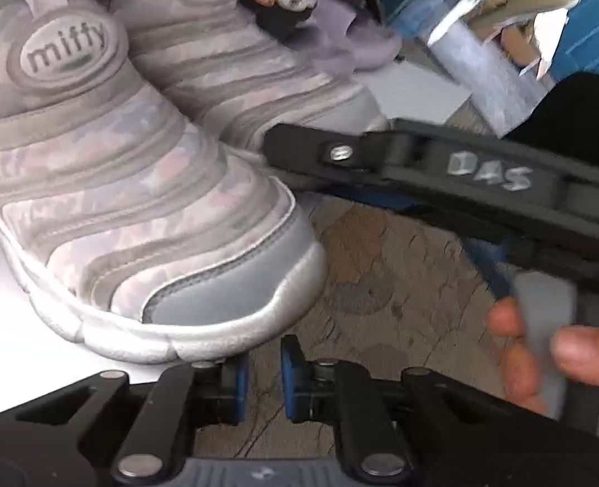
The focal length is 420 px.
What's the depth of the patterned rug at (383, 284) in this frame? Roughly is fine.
64 cm
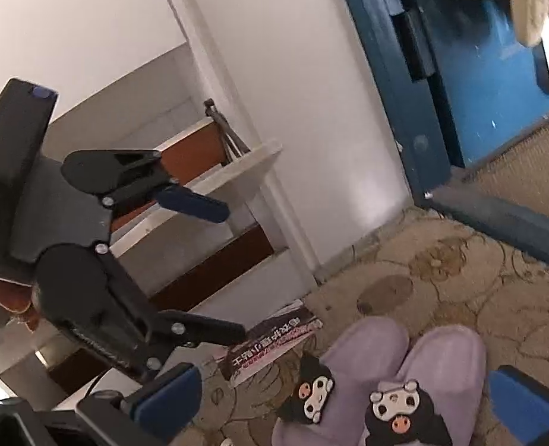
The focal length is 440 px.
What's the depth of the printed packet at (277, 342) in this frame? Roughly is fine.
58 cm
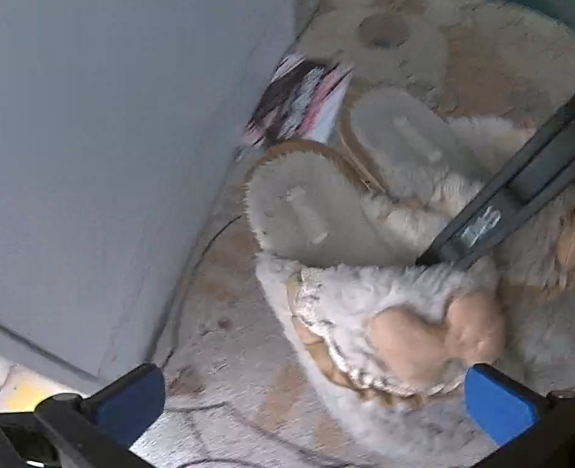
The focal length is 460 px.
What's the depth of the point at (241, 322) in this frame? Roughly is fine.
40 cm
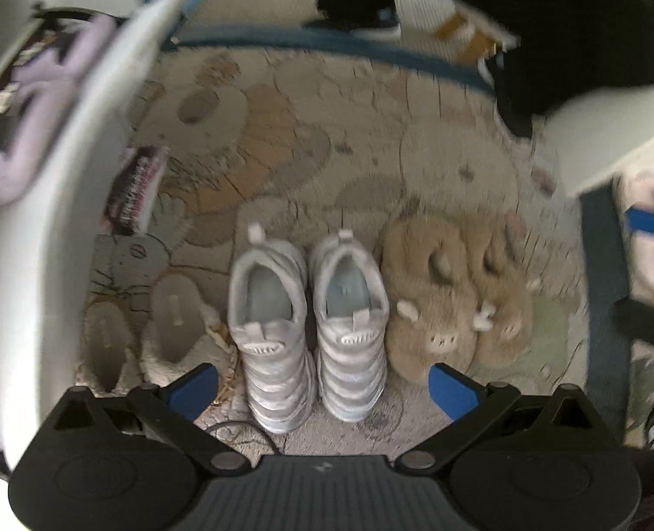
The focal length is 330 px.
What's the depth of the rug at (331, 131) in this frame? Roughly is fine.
49 cm
